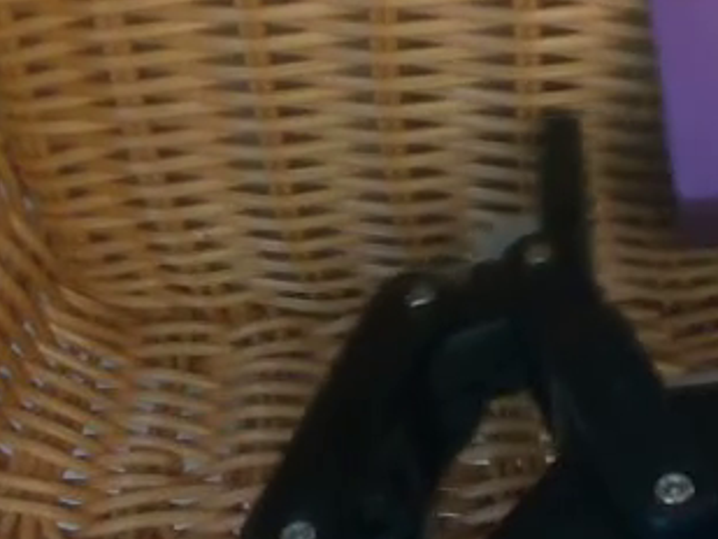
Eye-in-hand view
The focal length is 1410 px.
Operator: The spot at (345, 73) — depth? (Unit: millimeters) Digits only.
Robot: 268
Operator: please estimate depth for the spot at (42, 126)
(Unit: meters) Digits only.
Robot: 0.282
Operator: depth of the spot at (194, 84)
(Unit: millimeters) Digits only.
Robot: 273
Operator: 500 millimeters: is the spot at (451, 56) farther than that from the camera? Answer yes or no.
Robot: No
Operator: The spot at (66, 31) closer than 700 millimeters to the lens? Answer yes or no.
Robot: Yes
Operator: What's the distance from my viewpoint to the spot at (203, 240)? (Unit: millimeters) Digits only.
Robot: 291
